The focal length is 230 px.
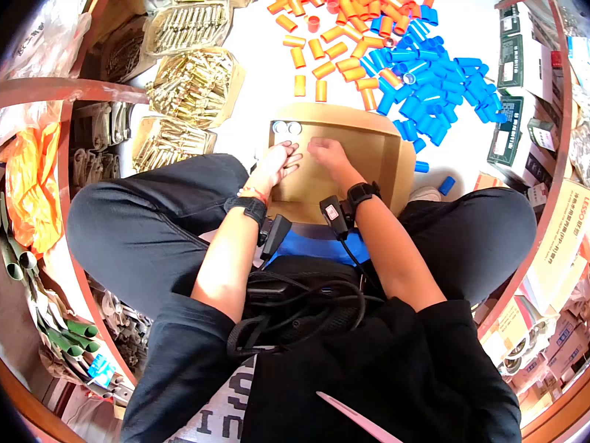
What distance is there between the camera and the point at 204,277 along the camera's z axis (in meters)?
0.223

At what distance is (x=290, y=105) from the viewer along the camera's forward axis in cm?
46.1

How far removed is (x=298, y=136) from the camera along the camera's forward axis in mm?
504

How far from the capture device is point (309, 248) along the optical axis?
446mm

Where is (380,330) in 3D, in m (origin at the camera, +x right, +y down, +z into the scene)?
(0.077, 0.099, 0.179)

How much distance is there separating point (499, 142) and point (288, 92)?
0.613 m

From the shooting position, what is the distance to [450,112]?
413 mm

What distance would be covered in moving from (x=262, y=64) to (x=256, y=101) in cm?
9.8

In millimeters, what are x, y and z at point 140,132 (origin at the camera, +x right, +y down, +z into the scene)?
(-392, -222, 442)

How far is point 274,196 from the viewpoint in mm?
581

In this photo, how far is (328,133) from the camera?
21.78 inches

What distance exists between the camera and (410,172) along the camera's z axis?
47.5 centimetres

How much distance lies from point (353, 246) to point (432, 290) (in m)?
0.172

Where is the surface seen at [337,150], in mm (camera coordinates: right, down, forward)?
(76, -129, 394)

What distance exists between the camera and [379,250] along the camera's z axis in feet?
0.920

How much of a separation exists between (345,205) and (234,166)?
23.1cm
